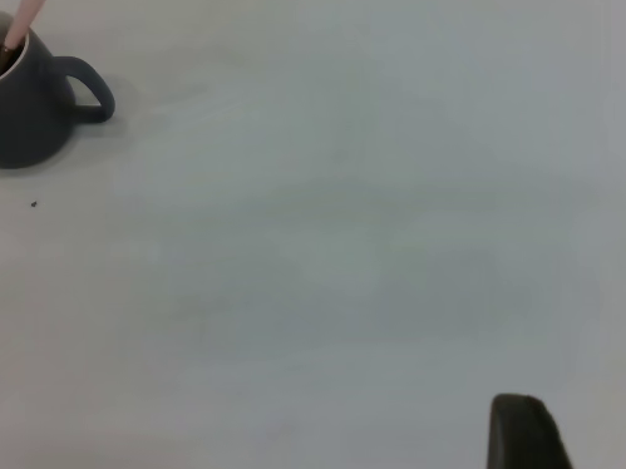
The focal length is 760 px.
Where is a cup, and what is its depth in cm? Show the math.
Position in the image: (9, 113)
Edge pixels: (30, 31), (30, 166)
Size in the image = 166 - 31 = 135 px
Actual size ≈ 10.2 cm
Depth = focal length · actual size / size in the image = 760 · 10.2 / 135 = 57.4 cm
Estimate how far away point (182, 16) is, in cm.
65.3
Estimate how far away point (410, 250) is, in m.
0.532
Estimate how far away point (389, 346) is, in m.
0.497
